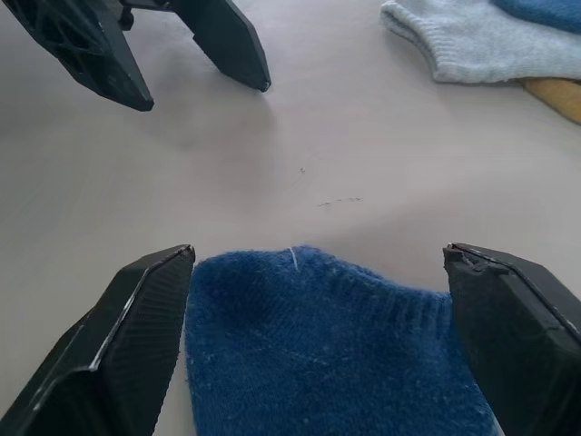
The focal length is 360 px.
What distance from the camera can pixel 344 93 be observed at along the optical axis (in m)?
0.190

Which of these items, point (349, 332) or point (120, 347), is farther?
point (349, 332)

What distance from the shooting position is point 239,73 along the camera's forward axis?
0.188 meters

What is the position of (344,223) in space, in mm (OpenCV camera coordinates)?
(24, 2, 146)

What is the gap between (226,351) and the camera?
10.8 centimetres

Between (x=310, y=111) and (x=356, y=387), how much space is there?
5.09 inches

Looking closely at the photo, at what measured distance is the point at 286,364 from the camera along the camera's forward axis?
0.109 m

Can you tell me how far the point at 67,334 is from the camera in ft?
0.204

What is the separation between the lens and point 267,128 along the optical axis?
174 mm

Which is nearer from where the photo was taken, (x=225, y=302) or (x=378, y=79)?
(x=225, y=302)

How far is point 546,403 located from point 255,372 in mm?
73

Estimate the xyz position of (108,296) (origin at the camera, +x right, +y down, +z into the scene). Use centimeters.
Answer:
(-3.4, 1.5, 6.8)

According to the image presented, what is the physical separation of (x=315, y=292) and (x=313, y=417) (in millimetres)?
36

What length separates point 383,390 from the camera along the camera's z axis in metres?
0.106

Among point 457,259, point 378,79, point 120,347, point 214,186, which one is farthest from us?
point 378,79

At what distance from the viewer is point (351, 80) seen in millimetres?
197

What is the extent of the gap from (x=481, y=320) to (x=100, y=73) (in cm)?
14.2

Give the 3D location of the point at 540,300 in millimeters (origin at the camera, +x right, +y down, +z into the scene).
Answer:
(47, 15, 65)

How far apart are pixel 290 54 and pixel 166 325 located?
17.7cm

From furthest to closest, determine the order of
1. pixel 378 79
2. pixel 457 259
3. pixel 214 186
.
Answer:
1. pixel 378 79
2. pixel 214 186
3. pixel 457 259

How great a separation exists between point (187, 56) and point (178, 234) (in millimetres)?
116

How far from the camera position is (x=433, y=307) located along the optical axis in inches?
4.74

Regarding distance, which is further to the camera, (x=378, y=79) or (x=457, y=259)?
(x=378, y=79)
